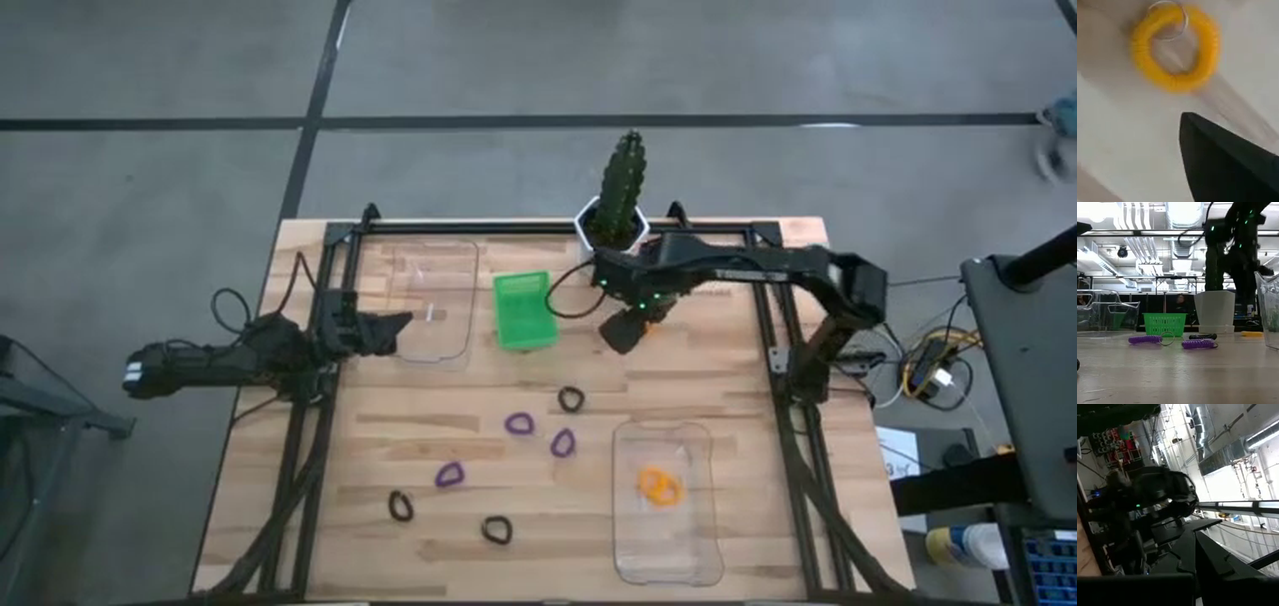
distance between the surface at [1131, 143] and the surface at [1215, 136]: 13.3 centimeters
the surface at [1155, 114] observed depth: 21.6 centimeters
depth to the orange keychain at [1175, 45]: 20.4 centimeters
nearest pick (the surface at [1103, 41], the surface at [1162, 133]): The surface at [1103, 41]
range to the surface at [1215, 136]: 9.3 centimeters
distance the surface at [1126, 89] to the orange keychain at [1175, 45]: 3.8 centimeters
